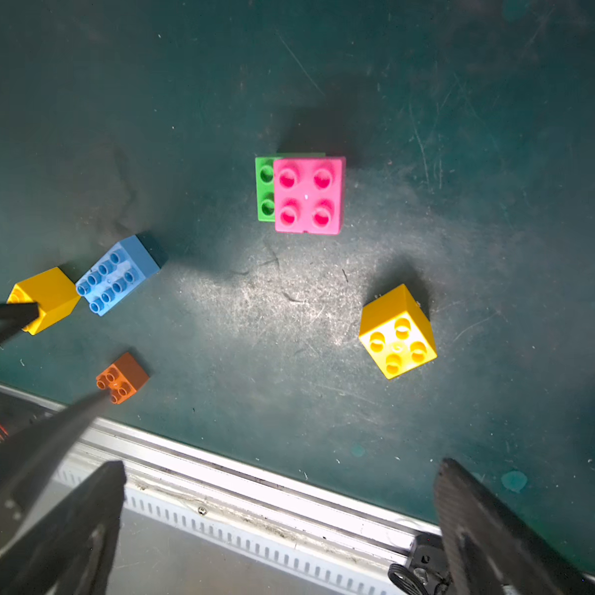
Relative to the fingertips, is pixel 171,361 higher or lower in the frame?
higher
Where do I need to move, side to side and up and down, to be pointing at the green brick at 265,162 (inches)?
left 0.2, up 2.6
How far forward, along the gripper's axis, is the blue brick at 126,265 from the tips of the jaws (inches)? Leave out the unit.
6.7
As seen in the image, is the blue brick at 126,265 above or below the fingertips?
above
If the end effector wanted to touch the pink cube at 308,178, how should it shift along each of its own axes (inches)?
right 0.6, up 2.5, forward 3.9
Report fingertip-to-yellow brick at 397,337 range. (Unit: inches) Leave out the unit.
4.7
